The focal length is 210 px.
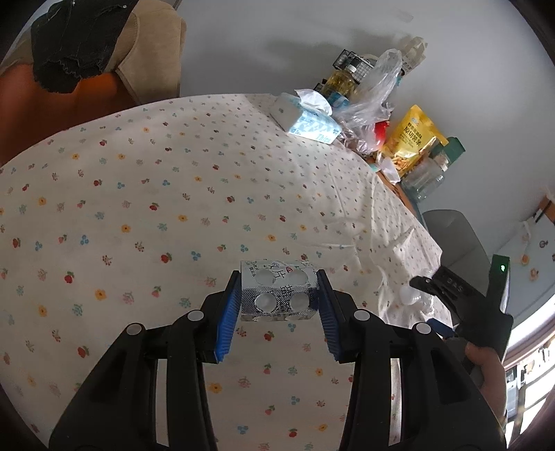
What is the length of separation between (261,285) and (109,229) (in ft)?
0.369

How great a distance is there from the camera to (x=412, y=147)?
65.5 centimetres

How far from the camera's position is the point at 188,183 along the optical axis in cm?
18.1

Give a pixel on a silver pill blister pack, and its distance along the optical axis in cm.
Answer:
(279,290), 10.6 cm

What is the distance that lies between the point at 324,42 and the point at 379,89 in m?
0.508

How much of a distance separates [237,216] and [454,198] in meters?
1.155

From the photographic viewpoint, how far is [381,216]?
1.292ft

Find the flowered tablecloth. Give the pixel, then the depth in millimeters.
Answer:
(139, 208), 139 millimeters

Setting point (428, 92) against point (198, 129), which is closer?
point (198, 129)

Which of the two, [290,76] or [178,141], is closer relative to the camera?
[178,141]

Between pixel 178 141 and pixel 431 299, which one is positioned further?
pixel 431 299

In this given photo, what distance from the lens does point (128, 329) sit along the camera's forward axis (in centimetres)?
5.9

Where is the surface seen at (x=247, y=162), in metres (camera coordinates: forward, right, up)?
(0.250, -0.036, 0.072)

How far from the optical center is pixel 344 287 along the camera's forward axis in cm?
20.9

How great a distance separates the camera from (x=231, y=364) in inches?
4.34

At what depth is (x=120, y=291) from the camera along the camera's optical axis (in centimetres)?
9.9

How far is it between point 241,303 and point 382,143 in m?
0.765

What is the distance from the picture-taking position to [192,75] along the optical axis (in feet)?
3.385

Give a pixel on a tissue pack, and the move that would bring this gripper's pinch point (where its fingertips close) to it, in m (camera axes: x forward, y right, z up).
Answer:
[305,120], offset (0.236, 0.054, 0.226)

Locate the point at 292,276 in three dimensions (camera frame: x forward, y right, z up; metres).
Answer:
(0.115, 0.008, -0.030)
